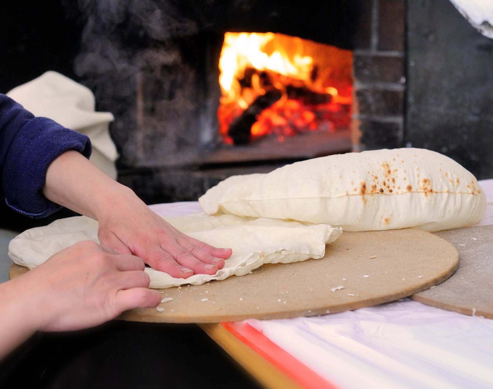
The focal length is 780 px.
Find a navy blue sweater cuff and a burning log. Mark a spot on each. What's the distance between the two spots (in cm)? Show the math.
Navy blue sweater cuff: pixel (36, 164), depth: about 106.7 cm
Burning log: pixel (251, 117), depth: about 228.6 cm
Difference across the image: about 35.2 cm
Depth difference = 228.6 - 106.7 = 121.9 cm
Total distance = sqrt(difference across the image^2 + depth difference^2) = sqrt(35.2^2 + 121.9^2) = 126.9 cm
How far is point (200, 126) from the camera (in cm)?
215.1
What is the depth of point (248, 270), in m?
0.922
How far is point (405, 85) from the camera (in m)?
2.116
